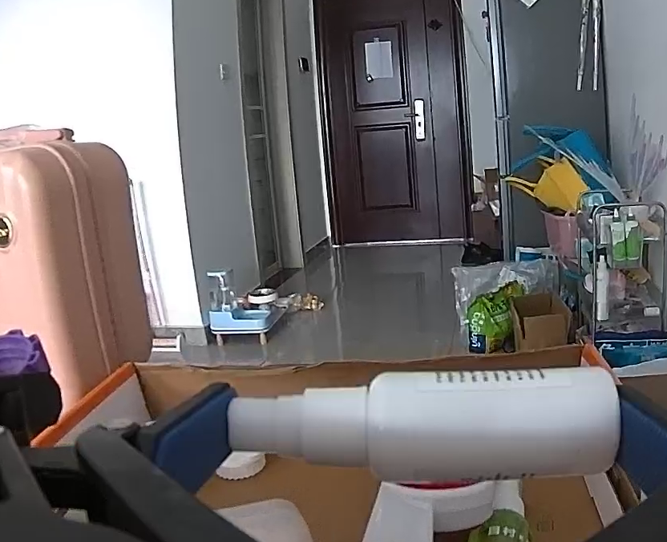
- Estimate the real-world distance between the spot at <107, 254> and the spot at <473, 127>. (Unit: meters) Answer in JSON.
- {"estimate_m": 4.25}
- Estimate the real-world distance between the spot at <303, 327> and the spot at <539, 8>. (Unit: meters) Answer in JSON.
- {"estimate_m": 2.00}
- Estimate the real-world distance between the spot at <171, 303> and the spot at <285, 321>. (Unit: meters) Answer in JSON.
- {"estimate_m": 0.64}
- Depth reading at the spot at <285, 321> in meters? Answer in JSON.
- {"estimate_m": 3.22}
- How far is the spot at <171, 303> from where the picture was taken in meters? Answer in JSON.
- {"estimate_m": 2.91}
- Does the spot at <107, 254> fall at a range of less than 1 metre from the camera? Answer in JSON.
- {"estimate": true}
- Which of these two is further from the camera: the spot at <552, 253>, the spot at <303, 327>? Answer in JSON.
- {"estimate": "spot at <303, 327>"}
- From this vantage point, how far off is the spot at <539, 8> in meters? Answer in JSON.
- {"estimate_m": 2.54}
